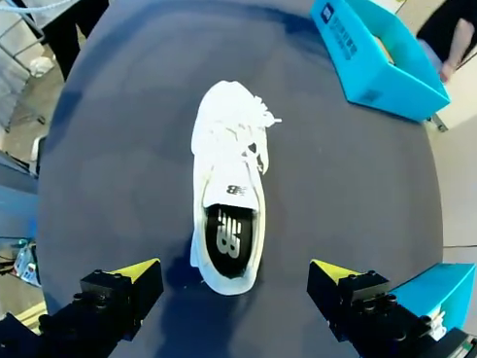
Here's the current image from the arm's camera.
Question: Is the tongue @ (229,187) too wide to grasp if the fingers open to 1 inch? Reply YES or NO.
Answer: YES

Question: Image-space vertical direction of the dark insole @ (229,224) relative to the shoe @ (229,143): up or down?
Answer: Down

